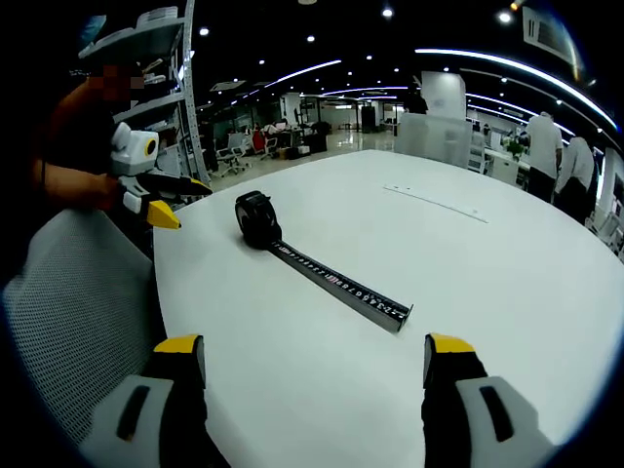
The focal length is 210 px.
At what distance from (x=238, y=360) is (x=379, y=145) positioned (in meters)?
5.10

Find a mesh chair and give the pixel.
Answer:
[78, 312]

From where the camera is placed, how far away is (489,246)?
28.5 cm

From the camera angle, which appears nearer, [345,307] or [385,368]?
[385,368]

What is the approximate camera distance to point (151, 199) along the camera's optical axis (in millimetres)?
182

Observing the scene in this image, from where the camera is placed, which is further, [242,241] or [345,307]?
[242,241]

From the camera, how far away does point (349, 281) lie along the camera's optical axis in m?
0.24

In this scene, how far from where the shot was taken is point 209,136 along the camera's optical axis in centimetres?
360.7

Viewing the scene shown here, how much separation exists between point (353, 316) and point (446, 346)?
139 mm

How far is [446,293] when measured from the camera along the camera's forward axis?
0.720 ft

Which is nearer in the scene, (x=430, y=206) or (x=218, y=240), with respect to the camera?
(x=218, y=240)

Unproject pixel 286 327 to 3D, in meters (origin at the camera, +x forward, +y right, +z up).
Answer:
(0.208, -0.032, -0.093)

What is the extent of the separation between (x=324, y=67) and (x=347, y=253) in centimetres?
586.4

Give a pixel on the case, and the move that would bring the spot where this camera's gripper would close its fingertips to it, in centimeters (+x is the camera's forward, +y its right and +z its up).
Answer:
[257, 217], offset (18.9, -9.6, 9.8)

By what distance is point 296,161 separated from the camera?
4096 millimetres

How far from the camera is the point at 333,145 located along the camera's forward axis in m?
4.80

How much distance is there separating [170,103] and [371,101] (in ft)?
19.78

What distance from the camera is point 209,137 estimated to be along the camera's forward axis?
3.62 meters

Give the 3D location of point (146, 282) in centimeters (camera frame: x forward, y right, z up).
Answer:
(28.4, -31.7, -7.8)
